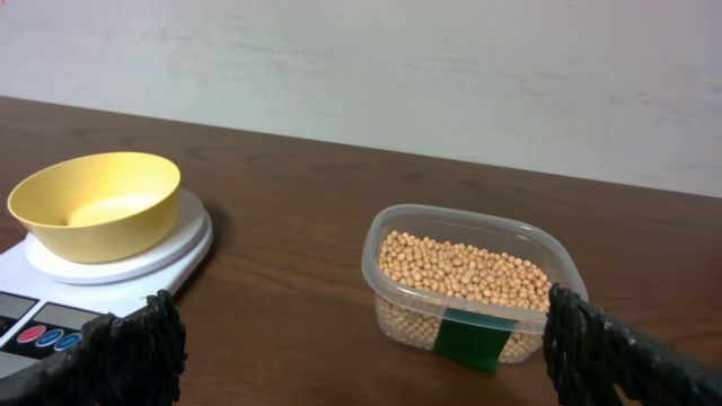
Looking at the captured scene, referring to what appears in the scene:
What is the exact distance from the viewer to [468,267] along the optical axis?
30.1 cm

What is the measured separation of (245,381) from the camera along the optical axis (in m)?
0.258

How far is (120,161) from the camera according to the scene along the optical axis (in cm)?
34.2

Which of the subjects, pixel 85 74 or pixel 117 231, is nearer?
pixel 117 231

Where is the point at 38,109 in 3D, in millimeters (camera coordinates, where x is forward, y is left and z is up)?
(693, 609, 175)

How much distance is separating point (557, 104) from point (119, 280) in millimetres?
592

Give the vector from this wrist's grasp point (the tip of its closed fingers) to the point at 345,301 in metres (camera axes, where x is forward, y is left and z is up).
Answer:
(0.233, 0.010, -0.055)

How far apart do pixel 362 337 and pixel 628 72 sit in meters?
0.527

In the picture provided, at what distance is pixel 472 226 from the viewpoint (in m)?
0.330

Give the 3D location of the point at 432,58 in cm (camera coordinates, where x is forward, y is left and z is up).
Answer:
(53.9, -11.1, 21.1)

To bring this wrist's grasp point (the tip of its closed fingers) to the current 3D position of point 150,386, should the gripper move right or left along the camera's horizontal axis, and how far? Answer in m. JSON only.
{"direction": "left", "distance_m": 0.048}

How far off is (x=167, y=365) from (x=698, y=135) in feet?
2.402

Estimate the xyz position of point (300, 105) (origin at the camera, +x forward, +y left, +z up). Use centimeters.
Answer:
(60.2, 9.3, 15.8)

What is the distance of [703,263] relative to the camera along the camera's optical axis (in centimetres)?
40.9

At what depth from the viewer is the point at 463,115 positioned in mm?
575

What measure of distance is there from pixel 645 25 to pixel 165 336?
64.4 centimetres

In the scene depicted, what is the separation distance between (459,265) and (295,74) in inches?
16.45

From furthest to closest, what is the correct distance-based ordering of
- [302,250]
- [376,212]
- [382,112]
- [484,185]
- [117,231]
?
[382,112]
[484,185]
[376,212]
[302,250]
[117,231]

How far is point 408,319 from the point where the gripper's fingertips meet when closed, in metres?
0.183

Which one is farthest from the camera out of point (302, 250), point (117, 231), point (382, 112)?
point (382, 112)

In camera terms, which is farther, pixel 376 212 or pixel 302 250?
pixel 376 212

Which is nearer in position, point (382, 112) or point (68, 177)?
point (68, 177)

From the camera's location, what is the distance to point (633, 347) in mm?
64

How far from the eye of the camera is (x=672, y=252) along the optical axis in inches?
16.65

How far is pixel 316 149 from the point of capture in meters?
0.609

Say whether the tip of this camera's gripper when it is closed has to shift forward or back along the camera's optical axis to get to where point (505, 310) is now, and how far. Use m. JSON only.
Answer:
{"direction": "forward", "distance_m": 0.143}

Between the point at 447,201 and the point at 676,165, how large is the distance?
0.393 m
